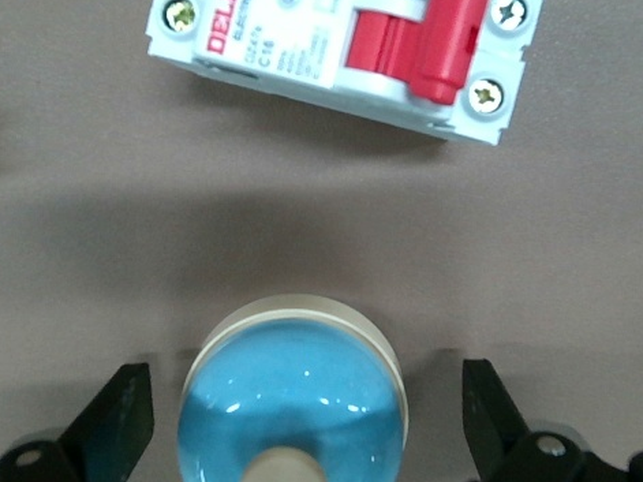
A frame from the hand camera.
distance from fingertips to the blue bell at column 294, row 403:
0.04m.
